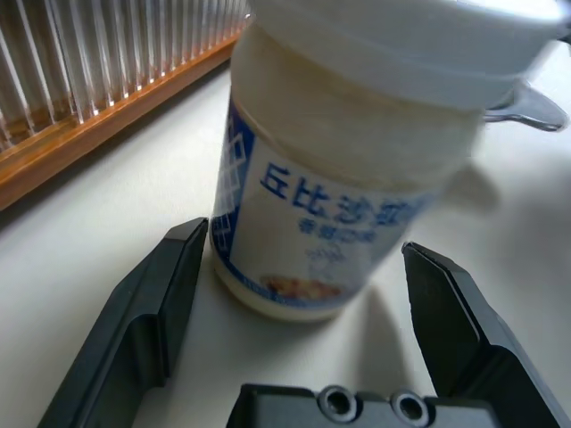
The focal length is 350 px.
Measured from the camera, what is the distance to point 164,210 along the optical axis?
0.135 metres

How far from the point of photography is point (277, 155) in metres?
0.070

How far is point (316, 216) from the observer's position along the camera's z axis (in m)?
0.075

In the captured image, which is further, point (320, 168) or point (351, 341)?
point (351, 341)

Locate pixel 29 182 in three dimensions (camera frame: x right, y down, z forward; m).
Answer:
(-0.088, -0.011, 0.119)

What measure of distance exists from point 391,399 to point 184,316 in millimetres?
50

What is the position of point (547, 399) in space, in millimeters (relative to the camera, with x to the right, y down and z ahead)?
(47, 33, 63)

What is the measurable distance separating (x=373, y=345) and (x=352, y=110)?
0.080 meters

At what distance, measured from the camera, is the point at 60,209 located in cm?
12.6

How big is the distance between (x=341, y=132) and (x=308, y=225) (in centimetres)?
2.3

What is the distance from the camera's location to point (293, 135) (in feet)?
0.217

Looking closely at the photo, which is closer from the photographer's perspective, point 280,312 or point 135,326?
point 135,326

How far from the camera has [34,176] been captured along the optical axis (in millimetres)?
120

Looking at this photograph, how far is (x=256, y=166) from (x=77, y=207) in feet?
0.293

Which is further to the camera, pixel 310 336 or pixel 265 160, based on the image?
pixel 310 336

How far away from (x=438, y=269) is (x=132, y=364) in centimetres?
7.3

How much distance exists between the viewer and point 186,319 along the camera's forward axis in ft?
0.287

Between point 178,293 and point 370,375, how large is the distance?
0.210ft

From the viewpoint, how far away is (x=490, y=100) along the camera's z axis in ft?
0.202

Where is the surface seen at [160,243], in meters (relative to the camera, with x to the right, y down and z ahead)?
(-0.030, 0.007, 0.083)

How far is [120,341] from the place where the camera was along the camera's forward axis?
6.3cm
